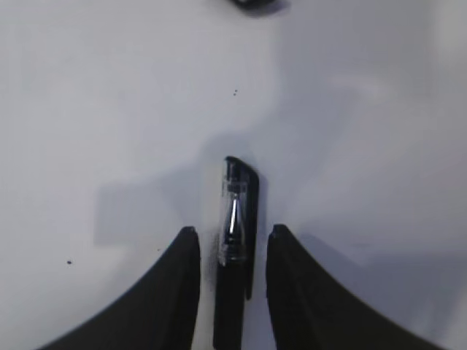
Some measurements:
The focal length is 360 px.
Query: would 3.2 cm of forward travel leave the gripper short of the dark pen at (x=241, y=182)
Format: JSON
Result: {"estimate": false}
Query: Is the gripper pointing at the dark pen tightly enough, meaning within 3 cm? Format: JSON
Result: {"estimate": true}
